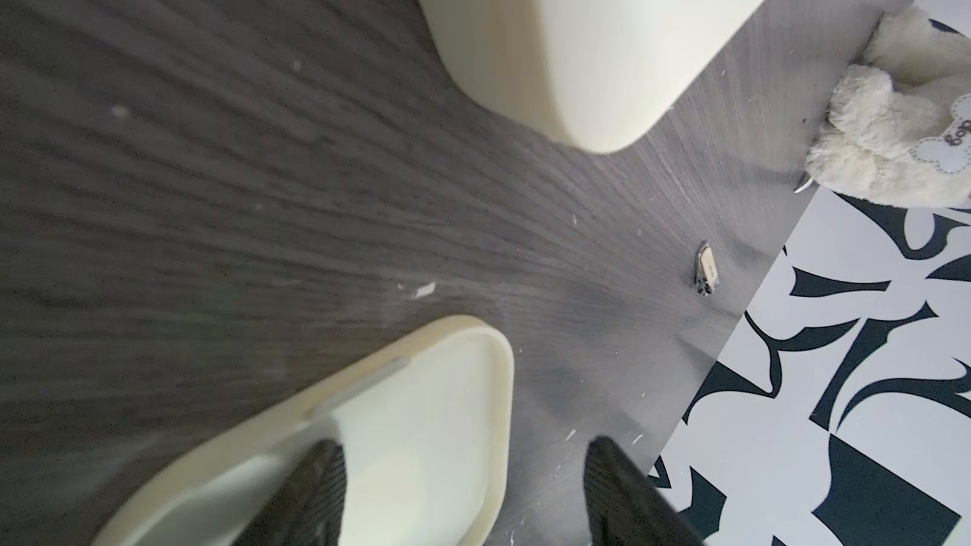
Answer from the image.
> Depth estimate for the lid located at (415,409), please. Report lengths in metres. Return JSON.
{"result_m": 0.11}
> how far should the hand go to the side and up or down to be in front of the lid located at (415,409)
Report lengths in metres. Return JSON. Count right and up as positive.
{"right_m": -0.01, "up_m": 0.00}
